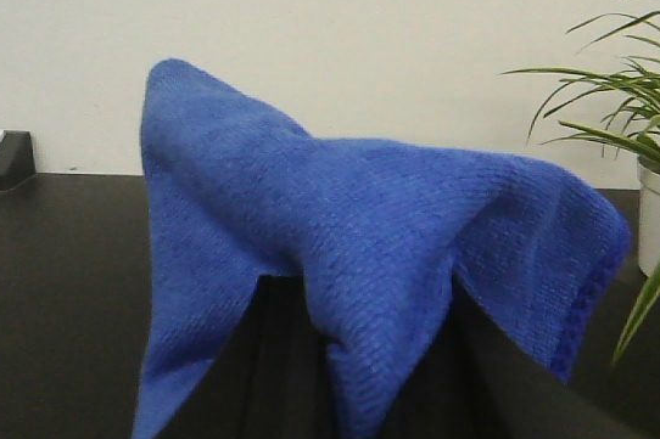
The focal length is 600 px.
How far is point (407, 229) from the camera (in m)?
0.09
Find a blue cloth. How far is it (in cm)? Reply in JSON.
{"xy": [382, 220], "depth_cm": 9.3}
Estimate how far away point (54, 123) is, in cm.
97.3
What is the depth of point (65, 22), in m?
0.92
